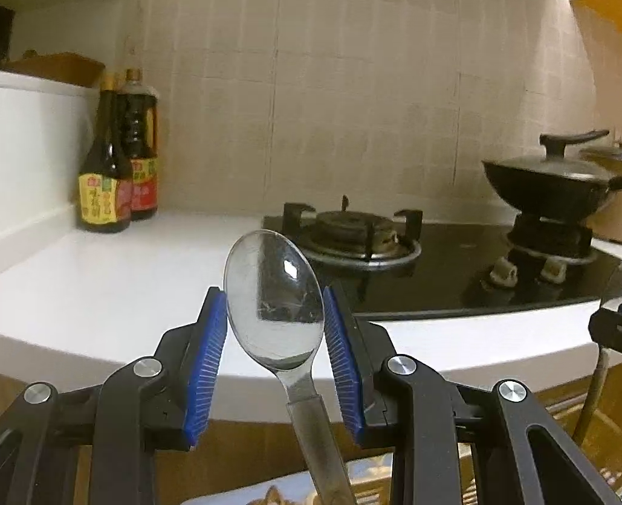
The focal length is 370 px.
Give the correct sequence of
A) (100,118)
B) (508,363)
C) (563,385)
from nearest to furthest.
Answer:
(508,363) → (563,385) → (100,118)

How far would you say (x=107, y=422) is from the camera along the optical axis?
0.199 feet

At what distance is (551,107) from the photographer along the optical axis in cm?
84.1

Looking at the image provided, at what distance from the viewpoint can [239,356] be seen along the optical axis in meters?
0.29

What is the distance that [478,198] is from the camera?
893 mm

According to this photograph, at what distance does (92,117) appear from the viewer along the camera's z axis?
1.962ft

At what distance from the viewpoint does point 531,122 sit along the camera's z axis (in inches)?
33.40

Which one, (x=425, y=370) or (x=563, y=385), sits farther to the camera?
(x=563, y=385)

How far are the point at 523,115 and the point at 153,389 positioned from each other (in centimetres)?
105.6

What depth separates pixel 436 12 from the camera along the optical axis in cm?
73.4

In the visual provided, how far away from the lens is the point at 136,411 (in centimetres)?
6.5

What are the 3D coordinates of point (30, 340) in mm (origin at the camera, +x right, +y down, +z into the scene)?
(-239, 86, 250)

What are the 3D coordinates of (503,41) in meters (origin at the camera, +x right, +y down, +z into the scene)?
(0.528, -0.530, 0.772)

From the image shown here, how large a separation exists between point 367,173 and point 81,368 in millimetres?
721

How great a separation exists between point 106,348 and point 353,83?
0.73m

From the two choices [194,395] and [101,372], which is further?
[101,372]

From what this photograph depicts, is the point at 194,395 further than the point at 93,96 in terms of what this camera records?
No

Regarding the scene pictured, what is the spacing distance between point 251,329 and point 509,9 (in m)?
1.07

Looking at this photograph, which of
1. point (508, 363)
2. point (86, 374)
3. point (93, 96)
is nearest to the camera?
point (86, 374)

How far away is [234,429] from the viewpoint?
295mm

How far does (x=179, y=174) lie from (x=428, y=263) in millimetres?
565

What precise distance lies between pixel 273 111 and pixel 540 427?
80.0 cm

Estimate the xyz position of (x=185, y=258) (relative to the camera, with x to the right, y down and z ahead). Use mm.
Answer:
(-172, 11, 496)
